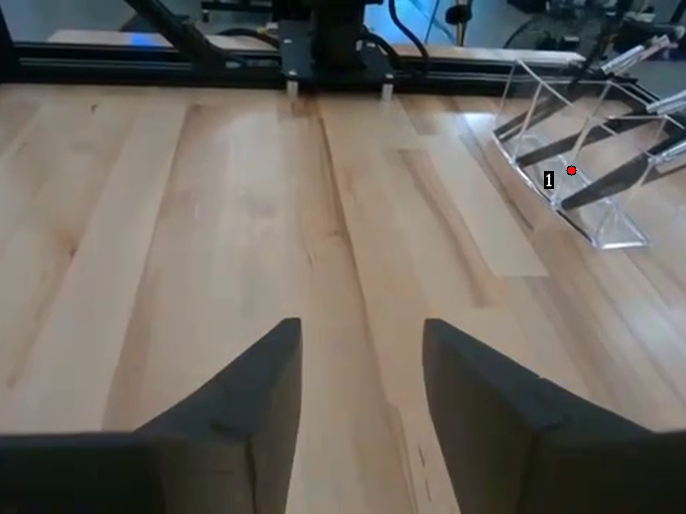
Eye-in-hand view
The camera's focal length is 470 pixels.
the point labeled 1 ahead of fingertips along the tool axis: 287 mm
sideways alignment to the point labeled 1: right 194 mm
